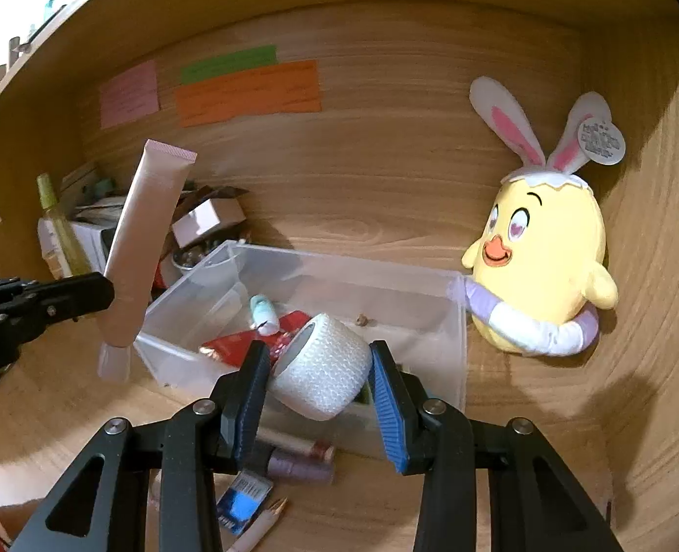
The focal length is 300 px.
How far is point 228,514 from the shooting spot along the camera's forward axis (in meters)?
0.148

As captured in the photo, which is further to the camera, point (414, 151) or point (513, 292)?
point (414, 151)

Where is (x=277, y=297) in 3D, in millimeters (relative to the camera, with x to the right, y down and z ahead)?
(-73, 26, 352)

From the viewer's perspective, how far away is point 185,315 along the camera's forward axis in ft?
0.885

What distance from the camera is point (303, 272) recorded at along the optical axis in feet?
1.044

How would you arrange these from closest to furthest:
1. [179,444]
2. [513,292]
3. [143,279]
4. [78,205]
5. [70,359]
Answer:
[179,444] → [143,279] → [513,292] → [70,359] → [78,205]

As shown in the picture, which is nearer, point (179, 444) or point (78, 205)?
point (179, 444)

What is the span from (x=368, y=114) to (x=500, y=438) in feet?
1.082

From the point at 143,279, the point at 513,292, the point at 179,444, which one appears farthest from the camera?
the point at 513,292

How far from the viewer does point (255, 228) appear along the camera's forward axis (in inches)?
16.28

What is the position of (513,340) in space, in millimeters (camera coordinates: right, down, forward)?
(138, 50, 206)

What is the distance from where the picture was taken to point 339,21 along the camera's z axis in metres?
0.248

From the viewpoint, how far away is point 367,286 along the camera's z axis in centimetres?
30.6

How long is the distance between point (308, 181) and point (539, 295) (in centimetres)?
28.8

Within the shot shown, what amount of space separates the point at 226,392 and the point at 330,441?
14.5 centimetres

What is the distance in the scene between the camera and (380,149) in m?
0.326

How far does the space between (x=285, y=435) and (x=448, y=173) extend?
12.44 inches

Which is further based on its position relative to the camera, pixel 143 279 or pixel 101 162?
pixel 101 162

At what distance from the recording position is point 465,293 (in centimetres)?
24.9

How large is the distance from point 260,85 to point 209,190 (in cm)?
15.1

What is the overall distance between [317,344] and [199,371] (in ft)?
0.473

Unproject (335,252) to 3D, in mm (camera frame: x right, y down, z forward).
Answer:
(-6, -32, 409)

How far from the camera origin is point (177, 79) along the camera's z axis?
30.6 centimetres
